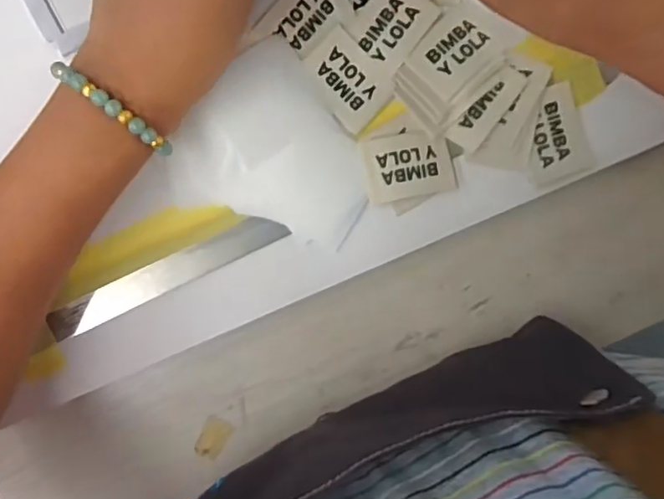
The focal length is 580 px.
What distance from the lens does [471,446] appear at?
0.258 metres

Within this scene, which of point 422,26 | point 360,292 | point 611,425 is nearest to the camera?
point 611,425

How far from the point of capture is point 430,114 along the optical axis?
12.27 inches

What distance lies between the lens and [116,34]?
24.6 centimetres

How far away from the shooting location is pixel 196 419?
13.52 inches

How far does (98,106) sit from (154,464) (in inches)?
8.61

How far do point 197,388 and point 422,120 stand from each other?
20.2 cm

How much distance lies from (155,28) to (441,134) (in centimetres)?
15.8

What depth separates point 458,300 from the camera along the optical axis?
35.7 centimetres

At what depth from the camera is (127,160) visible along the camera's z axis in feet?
0.854

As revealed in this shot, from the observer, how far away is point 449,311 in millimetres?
357

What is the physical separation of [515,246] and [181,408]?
0.222m

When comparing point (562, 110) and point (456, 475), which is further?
point (562, 110)

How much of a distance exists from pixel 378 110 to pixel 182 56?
4.45 inches

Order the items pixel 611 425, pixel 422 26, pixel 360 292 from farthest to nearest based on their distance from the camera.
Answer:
1. pixel 360 292
2. pixel 422 26
3. pixel 611 425

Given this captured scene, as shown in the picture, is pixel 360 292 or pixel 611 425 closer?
pixel 611 425

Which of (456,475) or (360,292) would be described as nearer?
(456,475)

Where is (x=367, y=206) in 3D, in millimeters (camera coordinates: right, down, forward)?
(18, -24, 321)

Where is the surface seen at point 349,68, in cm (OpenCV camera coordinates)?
(0.8, -9.8, 31.2)

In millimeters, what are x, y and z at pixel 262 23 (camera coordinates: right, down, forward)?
(-38, -121, 304)

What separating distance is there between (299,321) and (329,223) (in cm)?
6.4

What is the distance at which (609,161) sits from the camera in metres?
0.339

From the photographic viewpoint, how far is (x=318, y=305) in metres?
0.343
